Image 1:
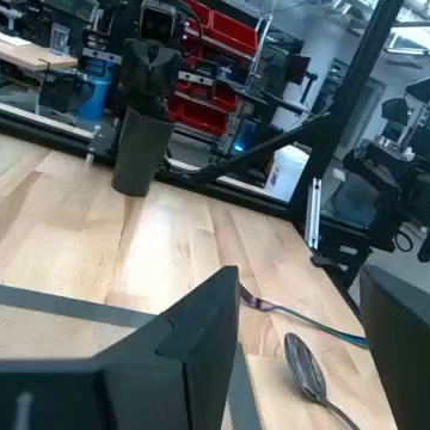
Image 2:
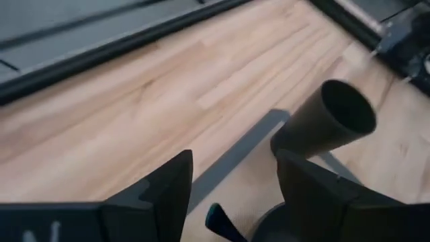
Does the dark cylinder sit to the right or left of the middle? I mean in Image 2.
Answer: right
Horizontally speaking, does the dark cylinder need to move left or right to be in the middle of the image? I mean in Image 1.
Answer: right
